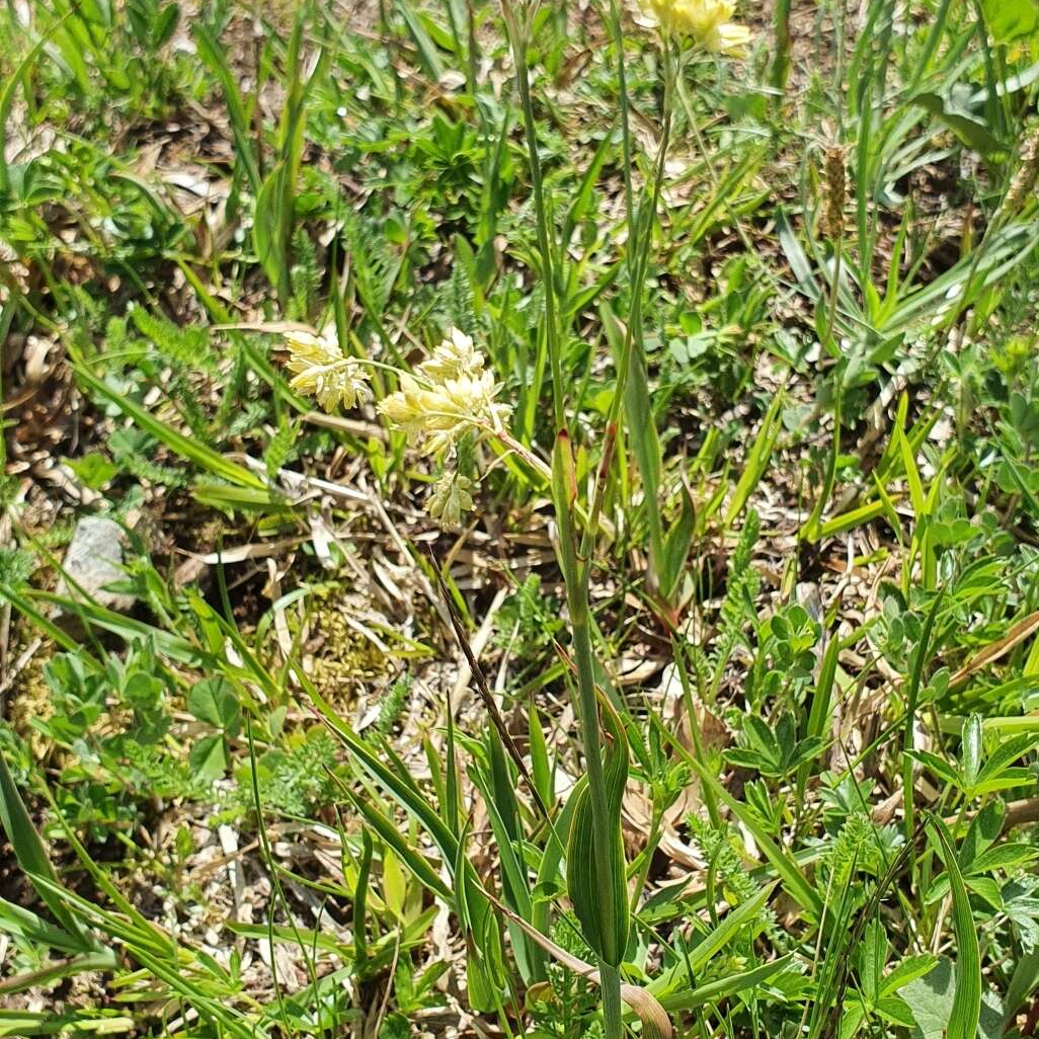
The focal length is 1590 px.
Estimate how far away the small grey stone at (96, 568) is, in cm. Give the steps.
Opposite edges: (98, 514), (98, 604)
Actual size ≈ 2.4 cm
Size in the image = 604 - 514 = 90 px
Distance from the camera = focal length · actual size / size in the image = 1590 · 2.4 / 90 = 42.4 cm
